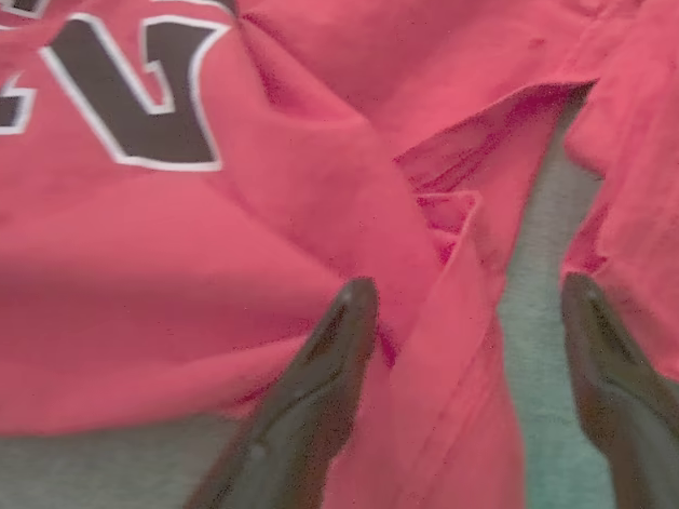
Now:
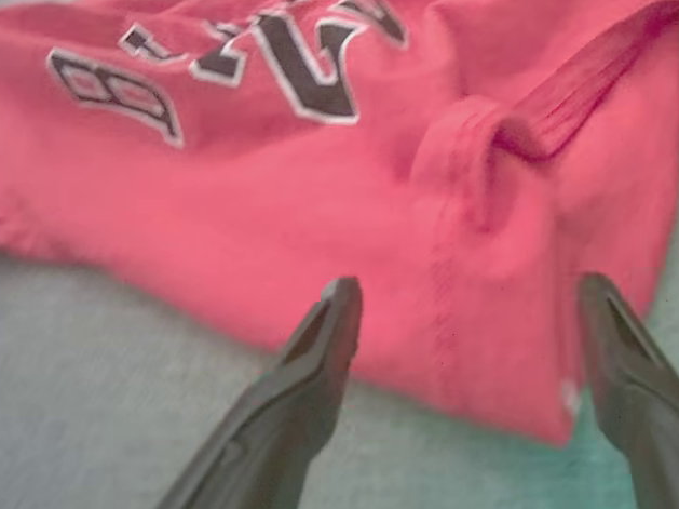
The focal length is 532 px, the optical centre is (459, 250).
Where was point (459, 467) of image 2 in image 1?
out of view
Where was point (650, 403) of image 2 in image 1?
on the gripper
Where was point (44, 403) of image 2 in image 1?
out of view
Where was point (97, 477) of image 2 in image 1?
out of view
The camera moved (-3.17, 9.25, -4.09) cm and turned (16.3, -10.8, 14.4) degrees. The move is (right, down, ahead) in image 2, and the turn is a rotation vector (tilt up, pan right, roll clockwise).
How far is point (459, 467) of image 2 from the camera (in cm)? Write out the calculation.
In image 1: out of view, so can't triangulate
Estimated depth ≈ 13.7 cm
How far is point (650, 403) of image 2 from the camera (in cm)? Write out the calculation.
In image 1: it moves with the camera, so can't triangulate
Estimated depth ≈ 7.8 cm
